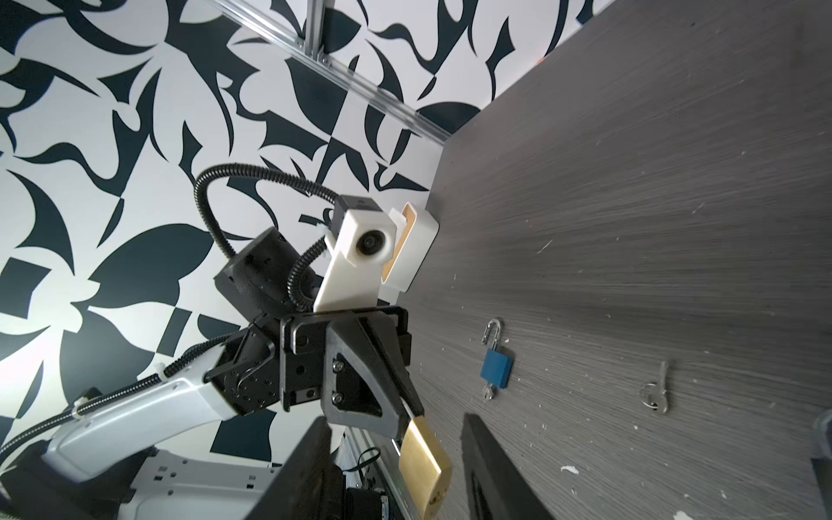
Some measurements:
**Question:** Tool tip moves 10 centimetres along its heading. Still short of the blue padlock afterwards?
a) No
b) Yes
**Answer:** b) Yes

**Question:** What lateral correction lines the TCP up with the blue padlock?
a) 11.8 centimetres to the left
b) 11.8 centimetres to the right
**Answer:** b) 11.8 centimetres to the right

